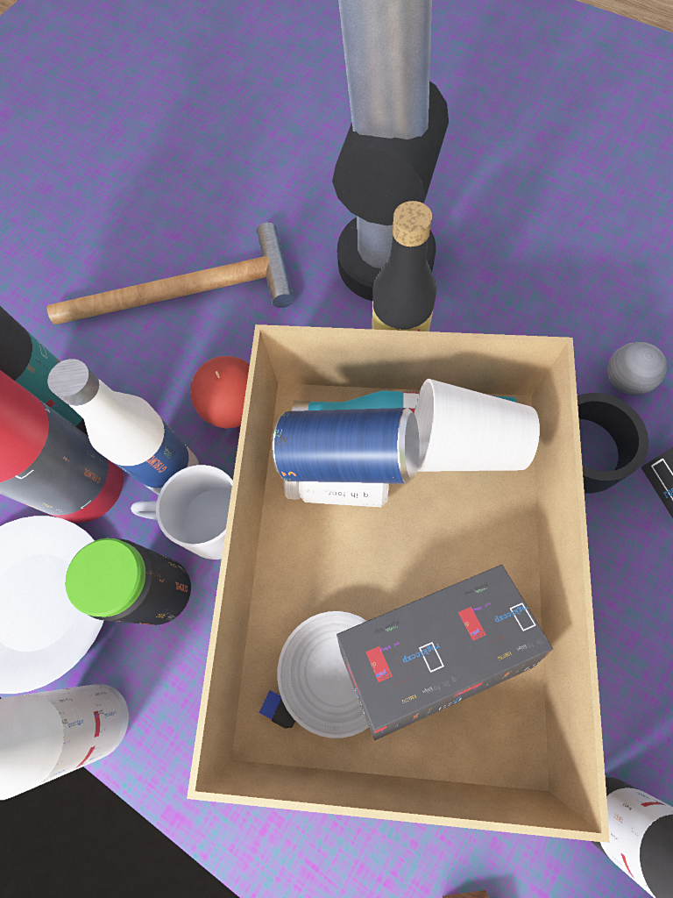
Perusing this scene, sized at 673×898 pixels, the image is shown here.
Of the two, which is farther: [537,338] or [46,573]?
[46,573]

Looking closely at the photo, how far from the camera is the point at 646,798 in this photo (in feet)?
1.41

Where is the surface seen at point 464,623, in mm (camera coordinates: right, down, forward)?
(105, 142, 450)

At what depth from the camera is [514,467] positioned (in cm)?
50.7

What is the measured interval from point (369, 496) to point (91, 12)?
3.033 ft

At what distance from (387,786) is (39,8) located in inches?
47.54

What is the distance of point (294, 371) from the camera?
61.1cm

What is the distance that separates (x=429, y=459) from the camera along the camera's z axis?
48.5cm

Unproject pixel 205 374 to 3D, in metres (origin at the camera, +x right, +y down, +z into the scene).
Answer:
(-0.137, -0.077, 0.575)

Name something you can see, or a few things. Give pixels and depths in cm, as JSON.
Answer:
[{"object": "bottle", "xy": [406, 274], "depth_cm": 47.5}, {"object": "jar", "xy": [126, 583], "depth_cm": 44.1}]

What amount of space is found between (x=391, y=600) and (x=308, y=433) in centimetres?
20.0

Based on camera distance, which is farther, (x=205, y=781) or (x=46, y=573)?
(x=46, y=573)

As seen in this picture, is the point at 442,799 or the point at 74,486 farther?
the point at 74,486

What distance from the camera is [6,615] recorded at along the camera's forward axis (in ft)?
1.86

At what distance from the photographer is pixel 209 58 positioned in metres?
0.83

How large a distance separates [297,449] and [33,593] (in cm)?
33.3

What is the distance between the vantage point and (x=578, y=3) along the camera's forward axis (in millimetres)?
835

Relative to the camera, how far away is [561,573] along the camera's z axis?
0.49 meters
